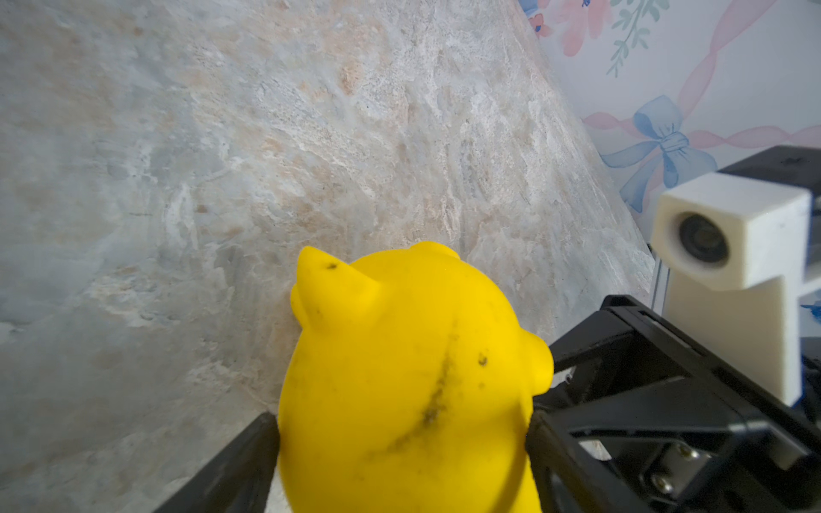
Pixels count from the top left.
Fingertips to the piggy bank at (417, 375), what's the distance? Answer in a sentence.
The gap from the gripper tips to the piggy bank at (417, 375) is around 22 mm.
